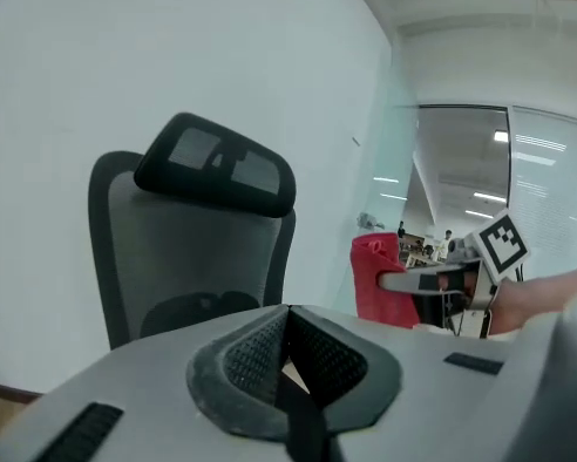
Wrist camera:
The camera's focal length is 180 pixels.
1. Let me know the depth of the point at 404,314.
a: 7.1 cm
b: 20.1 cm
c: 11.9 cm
b
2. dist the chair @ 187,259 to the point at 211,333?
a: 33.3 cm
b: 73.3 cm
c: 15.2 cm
a
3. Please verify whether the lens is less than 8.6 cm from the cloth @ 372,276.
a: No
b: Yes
a
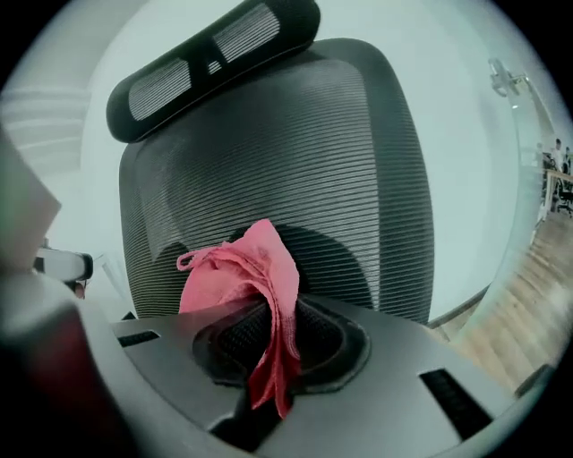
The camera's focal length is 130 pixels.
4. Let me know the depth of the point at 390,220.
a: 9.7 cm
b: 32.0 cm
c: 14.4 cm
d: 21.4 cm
a
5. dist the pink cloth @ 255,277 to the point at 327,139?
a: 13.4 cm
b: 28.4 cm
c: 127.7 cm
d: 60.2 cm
a
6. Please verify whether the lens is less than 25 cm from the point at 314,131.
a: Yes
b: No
a
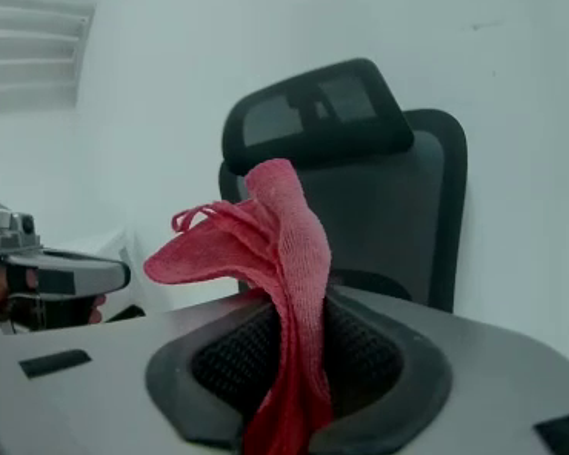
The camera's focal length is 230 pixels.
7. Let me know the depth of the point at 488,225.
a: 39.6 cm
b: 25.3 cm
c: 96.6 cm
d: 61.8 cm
a
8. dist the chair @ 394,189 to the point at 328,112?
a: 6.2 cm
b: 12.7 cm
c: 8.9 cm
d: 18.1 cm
d
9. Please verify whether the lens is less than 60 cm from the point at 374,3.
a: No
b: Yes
b
